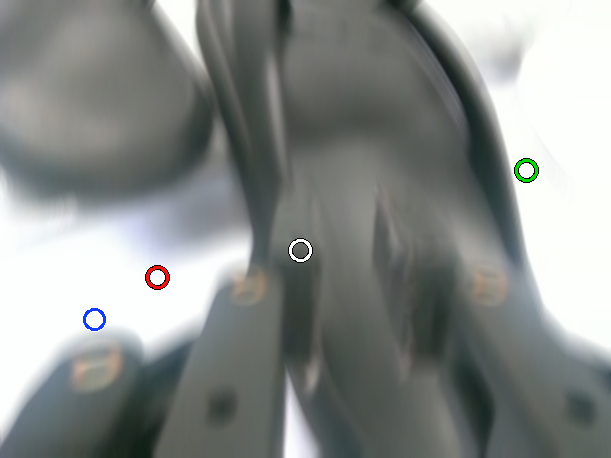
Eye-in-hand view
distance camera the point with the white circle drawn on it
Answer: The depth of the point with the white circle drawn on it is 8.3 centimeters.
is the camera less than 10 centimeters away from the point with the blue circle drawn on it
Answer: No.
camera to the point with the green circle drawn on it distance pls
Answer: The distance between the lens and the point with the green circle drawn on it is 21.3 centimeters.
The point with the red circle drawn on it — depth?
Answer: The range from the camera to the point with the red circle drawn on it is 16.0 centimeters.
